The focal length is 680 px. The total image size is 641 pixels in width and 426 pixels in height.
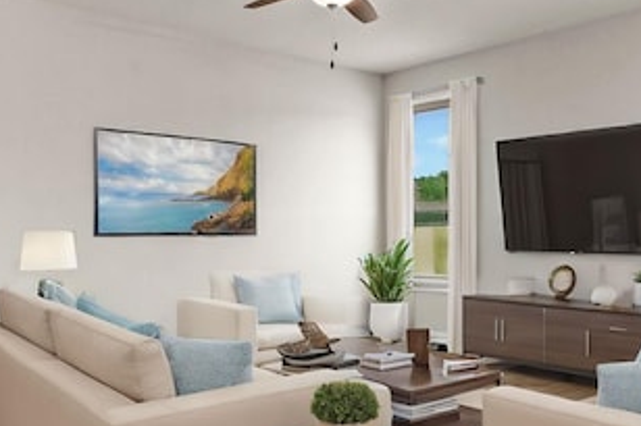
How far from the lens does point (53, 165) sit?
5213mm

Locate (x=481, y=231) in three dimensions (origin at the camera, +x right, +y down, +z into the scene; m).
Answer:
(1.51, 0.18, 6.29)

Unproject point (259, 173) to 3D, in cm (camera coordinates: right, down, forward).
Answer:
(-55, -36, 631)

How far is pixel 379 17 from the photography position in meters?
5.41

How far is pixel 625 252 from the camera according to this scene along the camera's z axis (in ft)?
16.6

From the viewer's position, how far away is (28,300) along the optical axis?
2.89m

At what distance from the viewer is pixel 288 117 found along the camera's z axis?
655cm

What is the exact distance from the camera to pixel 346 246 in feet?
22.7

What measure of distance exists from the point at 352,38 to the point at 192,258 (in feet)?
7.72

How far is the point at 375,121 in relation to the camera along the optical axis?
23.7ft

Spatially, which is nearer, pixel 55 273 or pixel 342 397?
pixel 342 397

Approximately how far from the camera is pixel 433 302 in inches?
268

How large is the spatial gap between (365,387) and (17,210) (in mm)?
4070

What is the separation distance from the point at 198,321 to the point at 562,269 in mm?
2897

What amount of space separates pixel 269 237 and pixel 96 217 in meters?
1.59

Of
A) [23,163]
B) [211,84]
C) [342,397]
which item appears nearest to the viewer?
[342,397]

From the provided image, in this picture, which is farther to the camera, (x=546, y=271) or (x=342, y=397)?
(x=546, y=271)

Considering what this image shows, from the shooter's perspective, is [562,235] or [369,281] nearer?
[562,235]

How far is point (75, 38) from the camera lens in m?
5.36

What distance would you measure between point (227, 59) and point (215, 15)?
0.76m

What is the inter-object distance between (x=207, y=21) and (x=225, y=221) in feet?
5.51

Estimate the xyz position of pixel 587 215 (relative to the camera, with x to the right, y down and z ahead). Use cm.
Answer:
(213, 2, 531)

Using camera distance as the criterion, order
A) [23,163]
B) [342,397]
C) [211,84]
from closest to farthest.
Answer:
[342,397]
[23,163]
[211,84]
